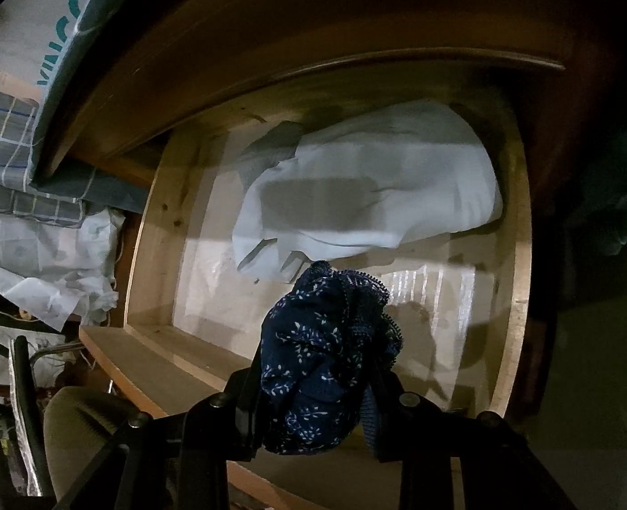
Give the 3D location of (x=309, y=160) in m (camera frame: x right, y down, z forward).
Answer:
(-0.004, -0.075, 0.211)

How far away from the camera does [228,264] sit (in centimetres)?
28.6

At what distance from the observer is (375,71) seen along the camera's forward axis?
0.653 ft

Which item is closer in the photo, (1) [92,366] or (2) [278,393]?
(2) [278,393]

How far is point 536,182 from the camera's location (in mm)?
131

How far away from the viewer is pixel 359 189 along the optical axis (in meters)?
0.18

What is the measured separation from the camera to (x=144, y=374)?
160mm

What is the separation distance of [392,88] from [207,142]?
0.24 meters

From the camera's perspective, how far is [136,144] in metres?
0.20

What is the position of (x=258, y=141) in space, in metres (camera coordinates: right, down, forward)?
(-0.055, -0.113, 0.257)

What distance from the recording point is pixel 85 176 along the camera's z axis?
23.9cm

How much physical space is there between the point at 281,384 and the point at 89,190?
34.2cm

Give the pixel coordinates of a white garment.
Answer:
(372, 191)

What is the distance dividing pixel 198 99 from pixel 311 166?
101mm

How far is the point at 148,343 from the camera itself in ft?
0.74

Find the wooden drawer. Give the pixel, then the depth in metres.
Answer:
(518, 259), 0.111 metres

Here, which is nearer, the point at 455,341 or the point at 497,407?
the point at 497,407

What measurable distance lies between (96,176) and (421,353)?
39.2 cm

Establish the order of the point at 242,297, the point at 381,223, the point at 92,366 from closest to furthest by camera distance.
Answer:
1. the point at 381,223
2. the point at 242,297
3. the point at 92,366
